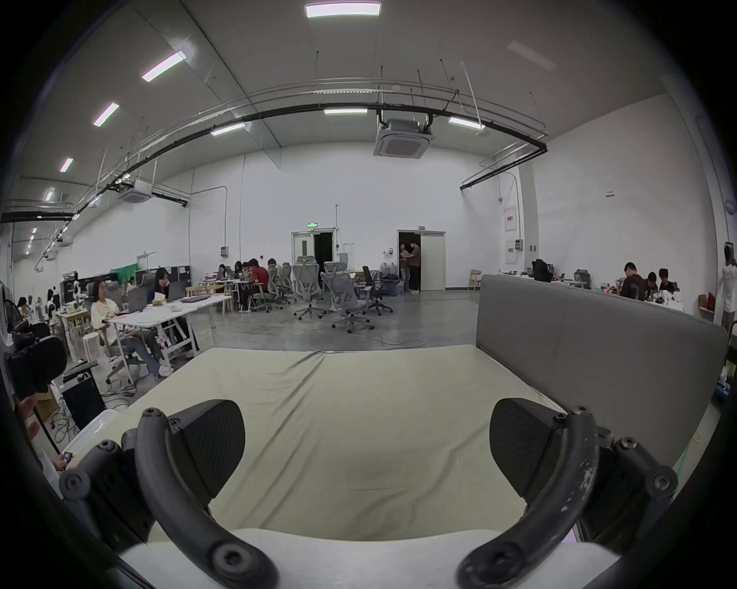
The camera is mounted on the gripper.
Tell which is farther away: the spot at (x=323, y=445) or the spot at (x=344, y=283).
spot at (x=344, y=283)
What's the depth of the spot at (x=236, y=220) in this frame (centimeters)? Just the number.
578
Camera distance of the spot at (x=289, y=184) (centimeters)? Just the number.
567
Depth of the spot at (x=329, y=415) from the viewer (centimeters)? Just the number.
78
Which lies at a shorter distance from the camera: the spot at (x=276, y=246) or the spot at (x=542, y=316)?
spot at (x=542, y=316)
How far is the spot at (x=542, y=316) to the spot at (x=236, y=220) (centimeters)? Just the number.
743
